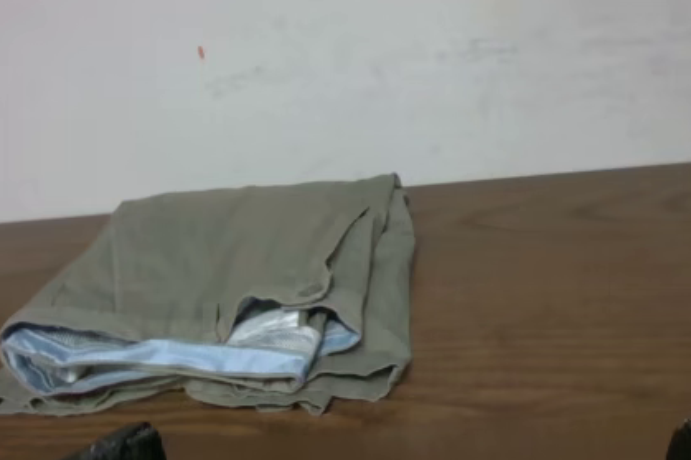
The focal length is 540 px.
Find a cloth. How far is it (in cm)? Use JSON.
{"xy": [228, 299], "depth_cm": 39.7}
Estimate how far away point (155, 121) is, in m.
0.58
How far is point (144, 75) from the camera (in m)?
0.56
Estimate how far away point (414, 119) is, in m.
0.59
